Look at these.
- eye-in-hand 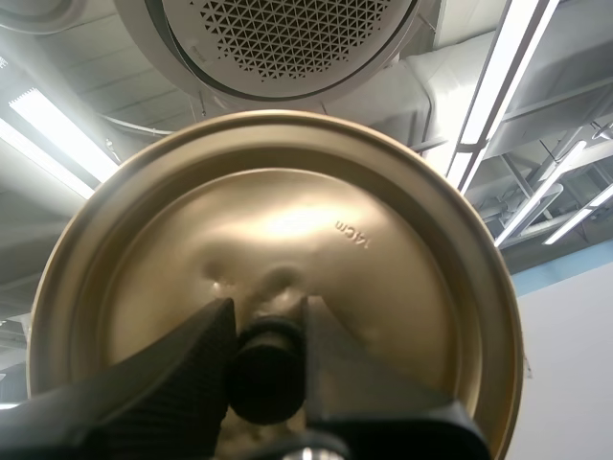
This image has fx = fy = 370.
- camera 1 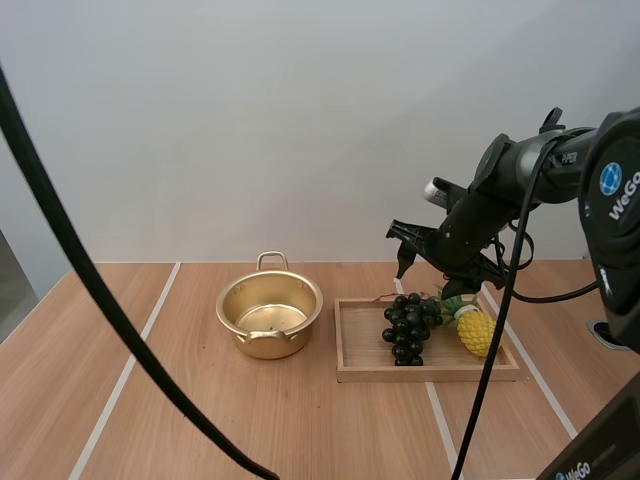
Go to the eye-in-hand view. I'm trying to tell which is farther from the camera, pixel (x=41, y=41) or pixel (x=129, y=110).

pixel (x=129, y=110)

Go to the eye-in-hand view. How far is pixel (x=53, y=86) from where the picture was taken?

5.4 ft

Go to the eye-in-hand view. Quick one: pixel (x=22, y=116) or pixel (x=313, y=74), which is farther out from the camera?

pixel (x=22, y=116)

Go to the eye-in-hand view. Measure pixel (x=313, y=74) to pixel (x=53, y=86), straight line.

4.1 ft

